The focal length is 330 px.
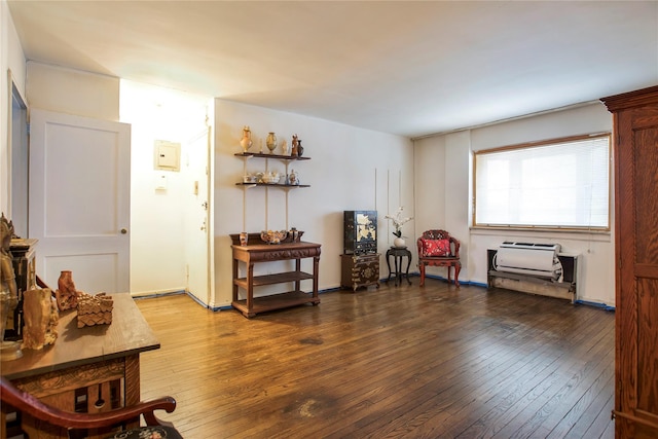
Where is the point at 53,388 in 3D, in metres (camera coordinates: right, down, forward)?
(-0.91, 0.56, 1.10)

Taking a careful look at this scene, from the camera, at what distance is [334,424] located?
1.94 metres

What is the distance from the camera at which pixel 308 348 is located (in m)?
3.03

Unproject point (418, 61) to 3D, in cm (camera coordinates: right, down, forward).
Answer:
(84, -149, 312)

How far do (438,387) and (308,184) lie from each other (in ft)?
10.9

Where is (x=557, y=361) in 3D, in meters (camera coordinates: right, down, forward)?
(1.90, 1.18, 2.77)

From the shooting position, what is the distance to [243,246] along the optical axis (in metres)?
4.10

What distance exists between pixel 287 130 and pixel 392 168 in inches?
88.0

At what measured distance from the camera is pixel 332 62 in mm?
3139

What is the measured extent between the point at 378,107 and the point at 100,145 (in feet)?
10.8

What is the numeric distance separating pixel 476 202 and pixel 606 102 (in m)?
4.09

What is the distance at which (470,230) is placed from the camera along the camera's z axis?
570 cm

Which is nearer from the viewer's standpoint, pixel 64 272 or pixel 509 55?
pixel 64 272

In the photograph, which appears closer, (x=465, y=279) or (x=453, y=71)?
(x=453, y=71)

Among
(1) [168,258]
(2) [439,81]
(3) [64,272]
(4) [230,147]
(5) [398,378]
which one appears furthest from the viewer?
(1) [168,258]

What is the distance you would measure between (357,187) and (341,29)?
3.21 metres

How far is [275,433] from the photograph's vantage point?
1.85m

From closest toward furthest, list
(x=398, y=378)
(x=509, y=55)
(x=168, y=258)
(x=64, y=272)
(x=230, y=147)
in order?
(x=64, y=272) < (x=398, y=378) < (x=509, y=55) < (x=230, y=147) < (x=168, y=258)

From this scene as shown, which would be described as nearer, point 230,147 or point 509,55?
point 509,55

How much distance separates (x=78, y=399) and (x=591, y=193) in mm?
5519

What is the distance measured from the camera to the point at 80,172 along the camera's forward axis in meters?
3.18

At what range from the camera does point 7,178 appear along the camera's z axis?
2.29m

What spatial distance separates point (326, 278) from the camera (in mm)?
5254
